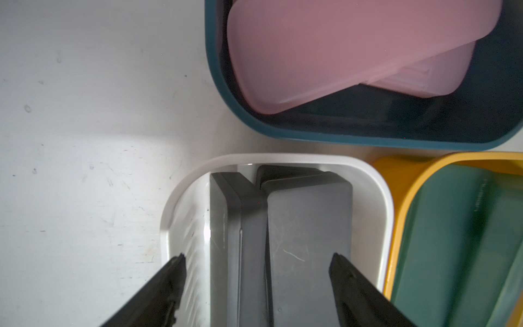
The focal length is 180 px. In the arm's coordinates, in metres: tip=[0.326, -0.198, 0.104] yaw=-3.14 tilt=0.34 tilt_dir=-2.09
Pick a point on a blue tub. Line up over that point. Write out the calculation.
Blue tub: pixel (471, 119)
Going straight down, the gripper lands at: (252, 236)
Error right in the picture ~ 0.201 m
Error up in the picture ~ 0.070 m
Picture right, in the arm's axes = (cos(yaw), sin(yaw)) = (cos(-3.14), sin(-3.14)) = (-1.000, -0.002)
Picture up, in the arm's axes = (-sin(yaw), cos(yaw)) = (0.002, -1.000)
Move = error right * picture right + error up * picture up = 0.201 * (-1.000, -0.002) + 0.070 * (0.002, -1.000) = (-0.201, -0.070) m
Goal = tip + move = (0.326, -0.198) + (-0.201, -0.070) = (0.125, -0.268) m
Distance to move = sqrt((-0.201)**2 + (-0.070)**2) = 0.213 m
Lined up before moving (within 0.02 m)? 0.213 >= 0.02, so no
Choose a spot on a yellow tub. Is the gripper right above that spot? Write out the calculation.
Yellow tub: pixel (406, 172)
Going straight down, the gripper lands at: (252, 236)
Error right in the picture ~ 0.127 m
Error up in the picture ~ 0.031 m
Picture right, in the arm's axes = (cos(yaw), sin(yaw)) = (cos(-3.14), sin(-3.14)) = (-1.000, -0.002)
Picture up, in the arm's axes = (-sin(yaw), cos(yaw)) = (0.002, -1.000)
Move = error right * picture right + error up * picture up = 0.127 * (-1.000, -0.002) + 0.031 * (0.002, -1.000) = (-0.127, -0.031) m
Goal = tip + move = (0.326, -0.198) + (-0.127, -0.031) = (0.199, -0.229) m
Distance to move = sqrt((-0.127)**2 + (-0.031)**2) = 0.131 m
Lined up (within 0.02 m)? 0.131 >= 0.02, so no
